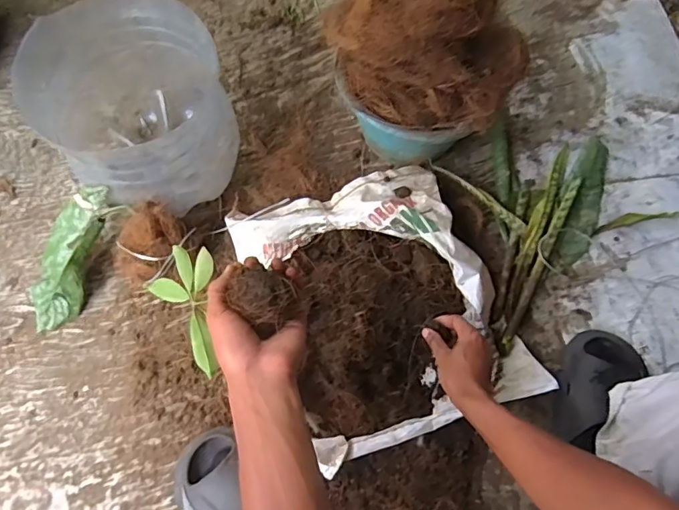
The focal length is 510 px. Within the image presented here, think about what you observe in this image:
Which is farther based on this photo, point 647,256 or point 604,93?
point 604,93

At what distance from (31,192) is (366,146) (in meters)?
0.562

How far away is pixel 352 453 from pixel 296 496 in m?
0.327

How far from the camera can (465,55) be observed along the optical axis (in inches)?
26.36

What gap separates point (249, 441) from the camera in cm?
38.8

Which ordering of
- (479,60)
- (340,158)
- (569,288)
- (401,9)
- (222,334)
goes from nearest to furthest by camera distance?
(222,334) → (401,9) → (479,60) → (569,288) → (340,158)

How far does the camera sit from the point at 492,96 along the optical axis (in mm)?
664

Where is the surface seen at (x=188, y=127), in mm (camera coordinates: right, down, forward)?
(-197, -167, 663)

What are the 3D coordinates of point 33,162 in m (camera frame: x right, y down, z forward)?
(-0.519, -0.156, 0.860)

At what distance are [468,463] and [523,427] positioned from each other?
0.667 feet

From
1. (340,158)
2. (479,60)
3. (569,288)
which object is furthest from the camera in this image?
(340,158)

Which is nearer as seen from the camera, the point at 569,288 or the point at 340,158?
the point at 569,288

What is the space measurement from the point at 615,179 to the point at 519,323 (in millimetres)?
314

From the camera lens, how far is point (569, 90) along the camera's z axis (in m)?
0.926

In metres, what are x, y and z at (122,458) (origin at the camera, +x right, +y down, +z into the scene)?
(-0.300, 0.281, 0.701)

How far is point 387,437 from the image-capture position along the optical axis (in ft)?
2.251

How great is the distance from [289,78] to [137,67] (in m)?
0.272

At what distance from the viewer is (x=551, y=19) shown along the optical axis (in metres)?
0.996

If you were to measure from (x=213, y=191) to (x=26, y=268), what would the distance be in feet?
1.049

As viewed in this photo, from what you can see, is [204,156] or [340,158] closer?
[204,156]

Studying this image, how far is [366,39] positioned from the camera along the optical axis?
63.7 centimetres

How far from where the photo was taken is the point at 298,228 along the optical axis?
779 millimetres

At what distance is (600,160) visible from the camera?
0.848 meters
